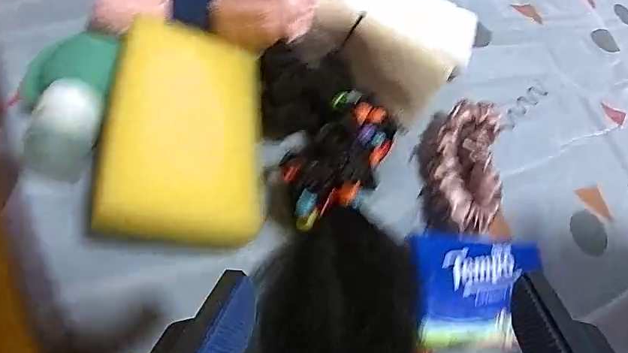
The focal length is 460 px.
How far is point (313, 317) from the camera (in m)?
0.163
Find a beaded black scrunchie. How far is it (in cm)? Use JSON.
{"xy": [339, 159], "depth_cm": 20.5}
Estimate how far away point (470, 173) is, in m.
0.255
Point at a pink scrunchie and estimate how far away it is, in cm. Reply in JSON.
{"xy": [463, 164], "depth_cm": 25.6}
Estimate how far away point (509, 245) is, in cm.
21.5
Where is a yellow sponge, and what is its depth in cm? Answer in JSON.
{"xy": [176, 146], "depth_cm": 17.3}
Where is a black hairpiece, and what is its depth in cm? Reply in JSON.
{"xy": [346, 327], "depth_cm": 16.0}
